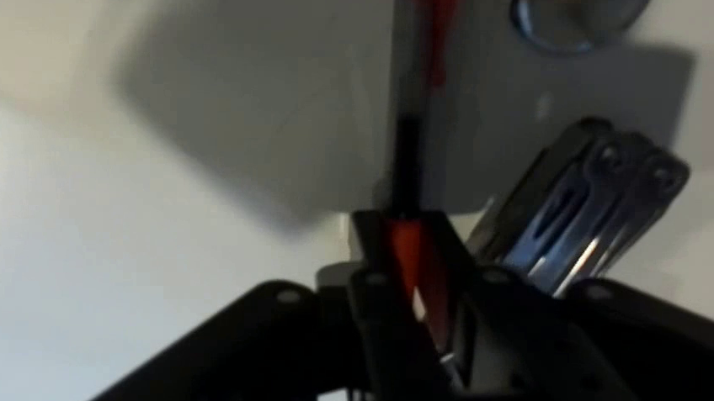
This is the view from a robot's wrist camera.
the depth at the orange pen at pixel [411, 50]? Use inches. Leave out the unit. 6.1
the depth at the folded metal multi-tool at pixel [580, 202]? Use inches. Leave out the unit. 6.5
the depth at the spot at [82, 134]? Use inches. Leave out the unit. 6.4
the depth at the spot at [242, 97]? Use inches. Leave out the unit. 6.4
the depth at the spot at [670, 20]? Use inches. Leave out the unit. 6.5
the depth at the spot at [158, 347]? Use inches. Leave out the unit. 7.8
